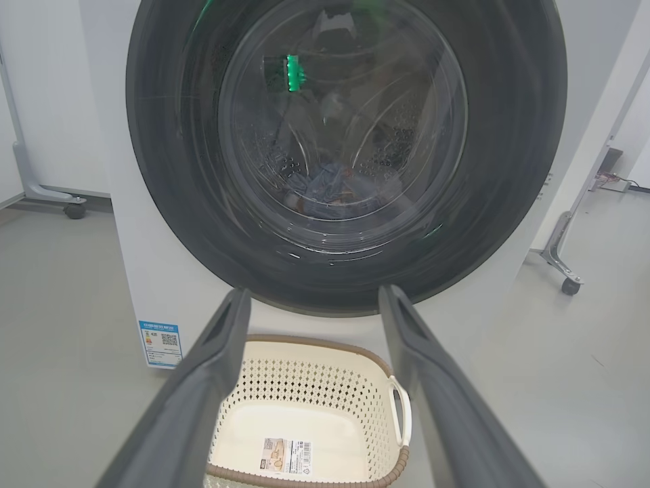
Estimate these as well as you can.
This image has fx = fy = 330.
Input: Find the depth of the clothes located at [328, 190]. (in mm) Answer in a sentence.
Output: The depth of the clothes located at [328, 190] is 440 mm.
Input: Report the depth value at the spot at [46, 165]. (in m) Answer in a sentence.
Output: The spot at [46, 165] lies at roughly 0.969 m from the camera.
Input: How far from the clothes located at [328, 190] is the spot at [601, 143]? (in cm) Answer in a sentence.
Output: distance from the spot at [601, 143] to the clothes located at [328, 190] is roughly 95.6 cm
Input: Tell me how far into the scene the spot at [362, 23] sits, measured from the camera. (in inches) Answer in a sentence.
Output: The spot at [362, 23] is at a depth of 12.9 in.
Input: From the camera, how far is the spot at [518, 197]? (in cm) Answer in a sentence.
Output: From where the picture was taken, the spot at [518, 197] is about 37.1 cm away.
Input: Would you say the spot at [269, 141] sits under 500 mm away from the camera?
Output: yes
